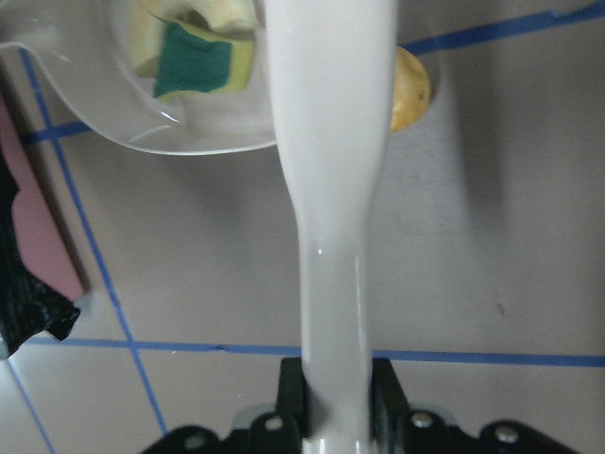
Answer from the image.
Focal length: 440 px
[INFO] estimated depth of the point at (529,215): 0.293 metres
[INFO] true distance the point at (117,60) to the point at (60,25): 0.046 metres
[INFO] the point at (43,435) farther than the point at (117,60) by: 0.279 metres
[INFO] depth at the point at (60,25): 0.312 metres
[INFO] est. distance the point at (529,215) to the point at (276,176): 0.185 metres
